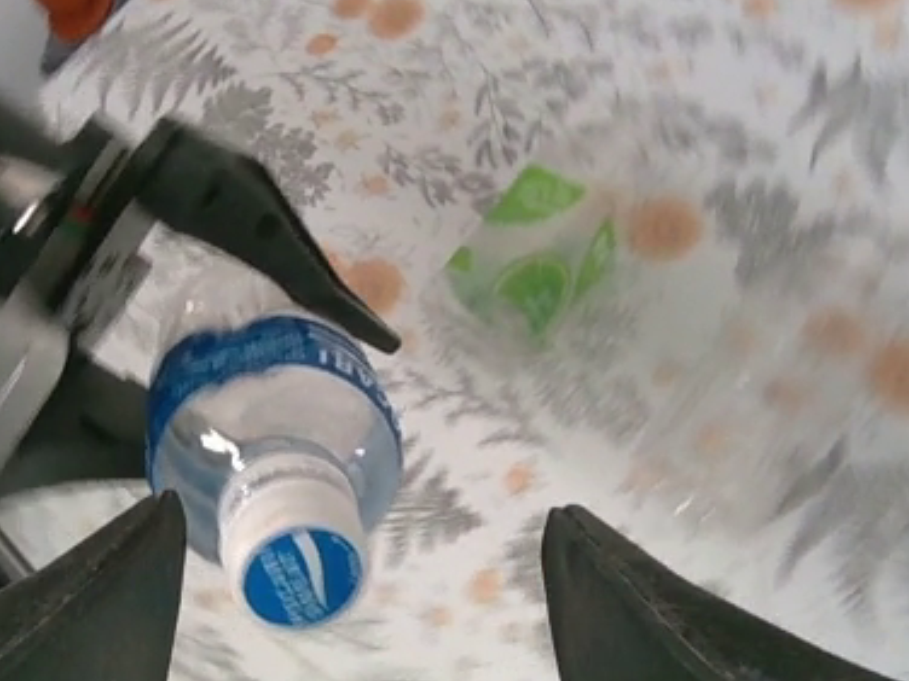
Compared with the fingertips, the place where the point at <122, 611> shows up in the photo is lower.
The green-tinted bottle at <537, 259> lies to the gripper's right.
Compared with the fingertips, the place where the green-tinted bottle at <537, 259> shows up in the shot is higher.
